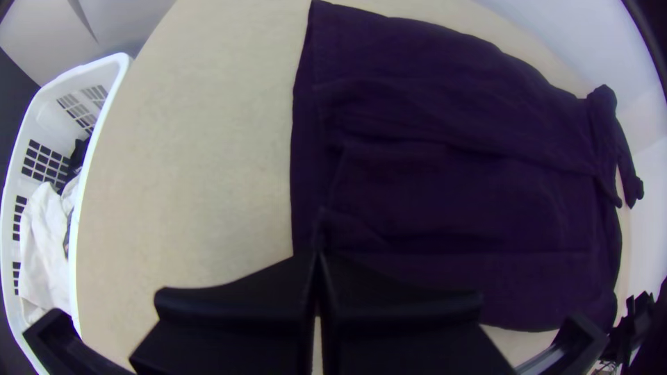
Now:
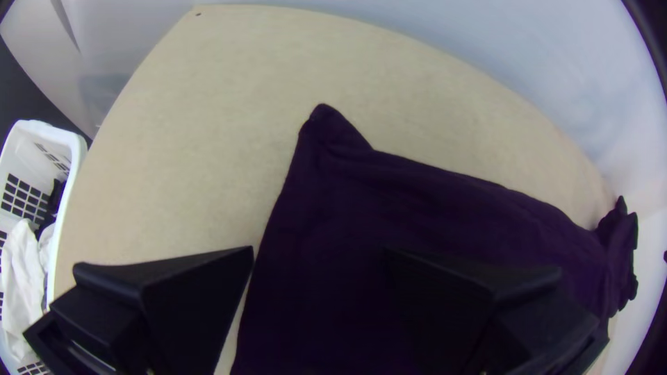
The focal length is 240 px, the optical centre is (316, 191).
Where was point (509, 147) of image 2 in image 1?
[463, 22]
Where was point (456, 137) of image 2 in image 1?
[415, 11]
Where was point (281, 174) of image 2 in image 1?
[298, 24]
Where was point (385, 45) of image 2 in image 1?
out of view
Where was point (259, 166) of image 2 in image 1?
[283, 23]
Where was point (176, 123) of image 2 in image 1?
[218, 16]
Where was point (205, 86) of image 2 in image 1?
out of view
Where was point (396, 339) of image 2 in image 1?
[399, 89]
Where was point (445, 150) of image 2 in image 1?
[407, 15]
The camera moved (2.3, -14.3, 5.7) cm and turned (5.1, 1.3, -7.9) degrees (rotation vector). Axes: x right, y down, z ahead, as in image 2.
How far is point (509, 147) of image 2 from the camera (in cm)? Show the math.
Same point in image 1: (463, 22)
Lens distortion: too large to triangulate
Depth ~ 19.7 cm
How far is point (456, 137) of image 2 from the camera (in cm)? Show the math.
Same point in image 1: (415, 11)
Lens distortion: too large to triangulate
Depth ~ 18.8 cm
